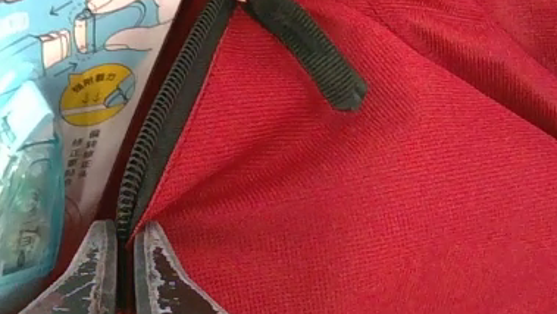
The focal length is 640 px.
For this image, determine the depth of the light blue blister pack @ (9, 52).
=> Approx. 133 mm
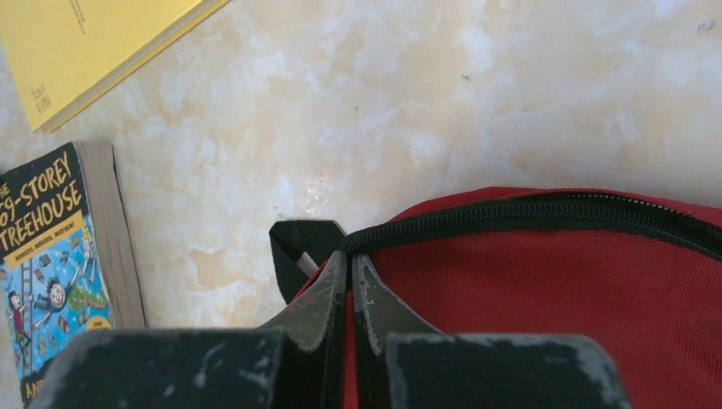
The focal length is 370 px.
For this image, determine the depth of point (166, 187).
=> Approx. 260 mm
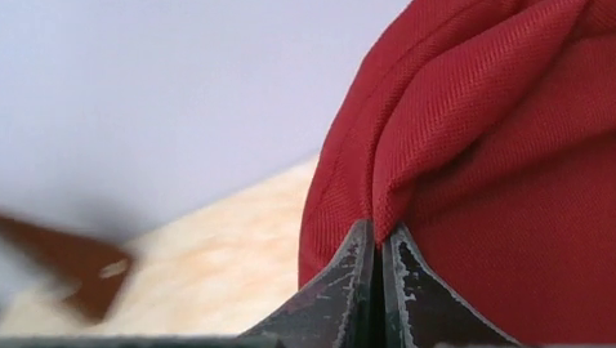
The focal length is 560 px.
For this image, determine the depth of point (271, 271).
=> Approx. 683 mm
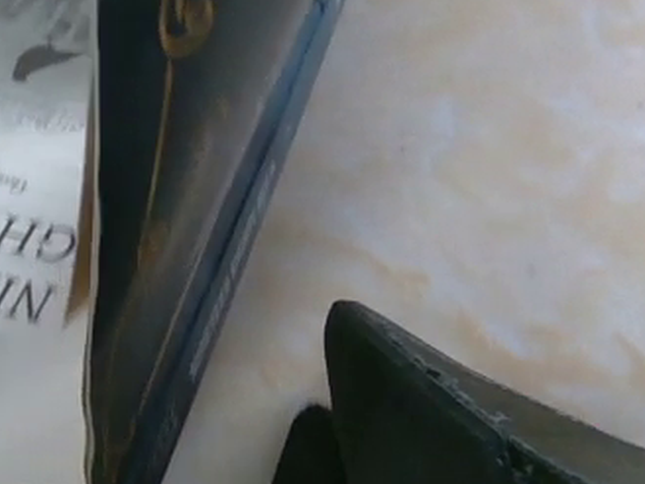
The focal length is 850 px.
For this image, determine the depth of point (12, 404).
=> Approx. 207 mm
